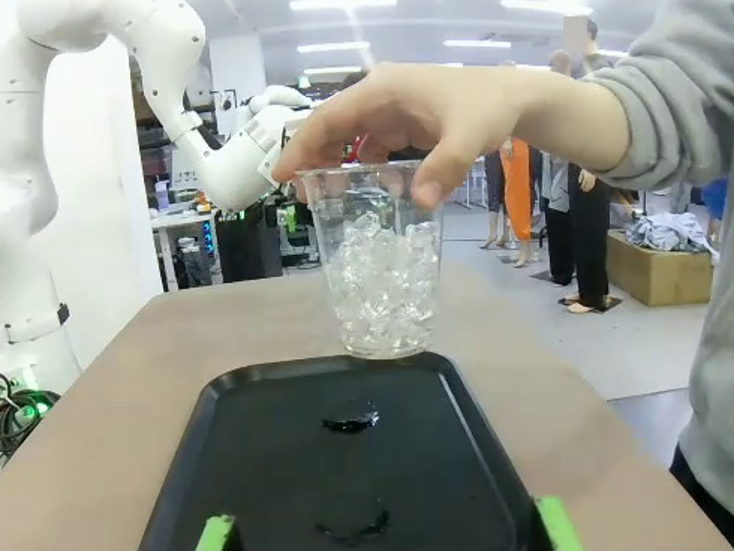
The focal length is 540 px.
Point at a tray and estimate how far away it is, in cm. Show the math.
Position in the image: (367, 481)
Endpoints: (157, 497), (511, 465)
Apparent size = √((511 - 157)² + (497 - 465)²) = 355 px
Actual size ≈ 26.5 cm
Depth = focal length · actual size / apparent size = 540 · 26.5 / 355 = 40.3 cm
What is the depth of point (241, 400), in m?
0.544
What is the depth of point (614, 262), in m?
3.662
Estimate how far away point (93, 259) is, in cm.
175.5
